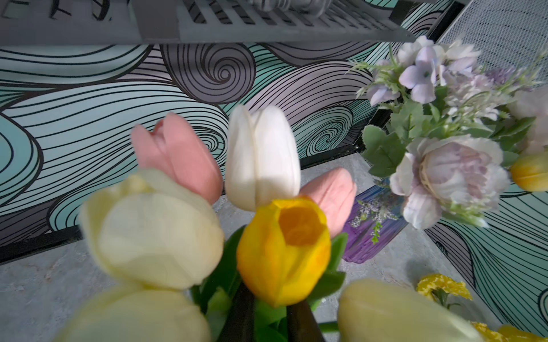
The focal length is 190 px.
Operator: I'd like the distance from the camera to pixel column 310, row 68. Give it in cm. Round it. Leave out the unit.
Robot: 34
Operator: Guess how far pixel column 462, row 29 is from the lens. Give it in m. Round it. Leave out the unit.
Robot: 0.31
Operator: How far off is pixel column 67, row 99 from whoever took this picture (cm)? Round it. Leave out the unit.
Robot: 22
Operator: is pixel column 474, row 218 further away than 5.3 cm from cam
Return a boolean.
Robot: true
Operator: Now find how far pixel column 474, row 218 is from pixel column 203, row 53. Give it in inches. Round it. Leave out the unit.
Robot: 12
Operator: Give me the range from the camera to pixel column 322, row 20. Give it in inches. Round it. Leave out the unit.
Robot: 5
